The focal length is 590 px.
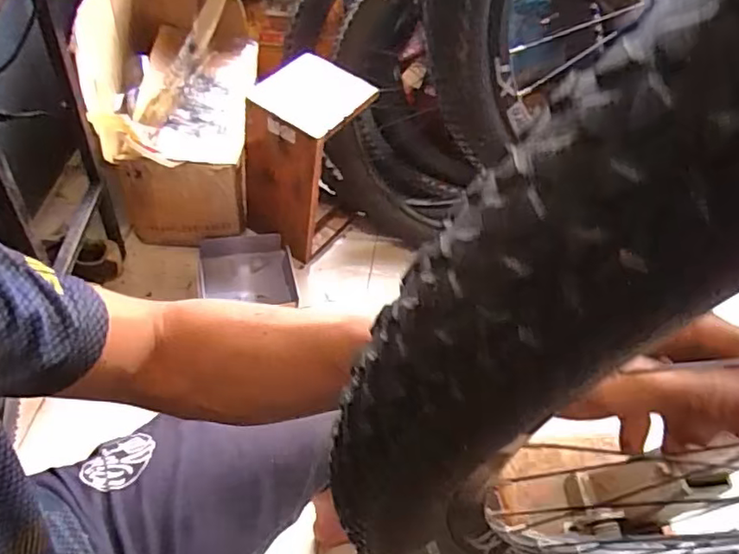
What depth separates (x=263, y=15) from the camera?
4.833 feet

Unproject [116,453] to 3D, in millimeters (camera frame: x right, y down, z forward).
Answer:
(-249, 173, 555)

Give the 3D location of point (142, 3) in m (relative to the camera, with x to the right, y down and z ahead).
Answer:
(-0.524, -0.625, 1.336)

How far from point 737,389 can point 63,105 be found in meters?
1.090

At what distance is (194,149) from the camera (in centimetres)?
121.6

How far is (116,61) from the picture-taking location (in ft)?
4.151

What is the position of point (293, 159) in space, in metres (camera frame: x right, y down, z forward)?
(-0.160, -0.241, 1.213)

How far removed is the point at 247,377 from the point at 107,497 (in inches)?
10.23

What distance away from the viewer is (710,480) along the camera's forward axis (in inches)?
21.24

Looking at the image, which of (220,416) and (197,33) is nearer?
(220,416)

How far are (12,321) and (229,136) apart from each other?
103.6 centimetres

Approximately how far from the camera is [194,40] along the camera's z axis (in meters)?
1.236

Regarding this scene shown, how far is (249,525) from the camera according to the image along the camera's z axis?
57.3cm

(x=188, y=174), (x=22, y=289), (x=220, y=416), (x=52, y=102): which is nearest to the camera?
(x=22, y=289)

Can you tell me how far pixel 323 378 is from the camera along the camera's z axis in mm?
351

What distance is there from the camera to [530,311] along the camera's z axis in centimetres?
12.5

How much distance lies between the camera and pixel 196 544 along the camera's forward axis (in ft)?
1.758

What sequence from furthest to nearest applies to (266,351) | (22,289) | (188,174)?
(188,174)
(266,351)
(22,289)

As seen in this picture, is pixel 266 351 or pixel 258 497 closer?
pixel 266 351

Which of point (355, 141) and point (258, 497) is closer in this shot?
point (258, 497)

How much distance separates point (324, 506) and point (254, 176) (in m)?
0.704

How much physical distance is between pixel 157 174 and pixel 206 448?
0.797m

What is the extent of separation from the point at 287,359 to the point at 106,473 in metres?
0.299
